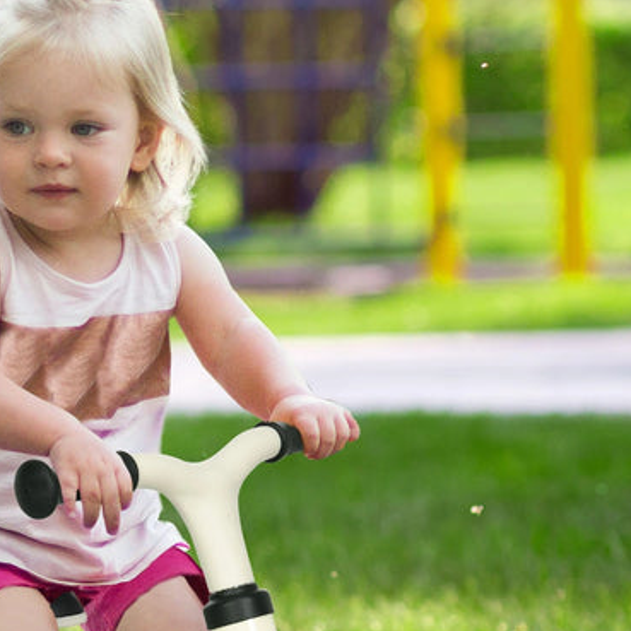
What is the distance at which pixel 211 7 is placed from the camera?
90.4 feet

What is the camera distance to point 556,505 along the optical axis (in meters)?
11.6

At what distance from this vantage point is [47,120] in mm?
4997

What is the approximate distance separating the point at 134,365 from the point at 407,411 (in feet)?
31.1

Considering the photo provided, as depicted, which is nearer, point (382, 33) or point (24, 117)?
point (24, 117)

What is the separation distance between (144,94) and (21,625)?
2.27 ft

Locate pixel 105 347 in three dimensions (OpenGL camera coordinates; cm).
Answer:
(-27, -4, -522)

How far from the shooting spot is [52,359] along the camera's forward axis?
517cm

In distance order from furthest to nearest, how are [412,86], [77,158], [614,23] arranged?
[614,23] > [412,86] > [77,158]

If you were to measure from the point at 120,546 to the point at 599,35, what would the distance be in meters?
48.2

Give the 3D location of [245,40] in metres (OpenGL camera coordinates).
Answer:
(-0.57, 2.24, -32.61)

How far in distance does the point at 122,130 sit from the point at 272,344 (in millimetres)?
371

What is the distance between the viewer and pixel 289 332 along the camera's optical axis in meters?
19.8

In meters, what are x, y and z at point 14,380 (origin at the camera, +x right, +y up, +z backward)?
(-0.39, -0.08, -5.14)

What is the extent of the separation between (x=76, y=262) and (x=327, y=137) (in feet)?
83.3

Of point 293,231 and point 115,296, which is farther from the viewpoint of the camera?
point 293,231

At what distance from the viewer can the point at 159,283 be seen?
5253 mm

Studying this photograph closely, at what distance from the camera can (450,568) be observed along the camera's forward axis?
398 inches

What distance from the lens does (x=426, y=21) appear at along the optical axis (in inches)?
946

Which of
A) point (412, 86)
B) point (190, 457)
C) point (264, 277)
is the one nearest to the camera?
point (190, 457)

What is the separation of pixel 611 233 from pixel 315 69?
312 inches

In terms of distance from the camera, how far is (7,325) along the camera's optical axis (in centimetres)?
513

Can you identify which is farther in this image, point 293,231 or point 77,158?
point 293,231
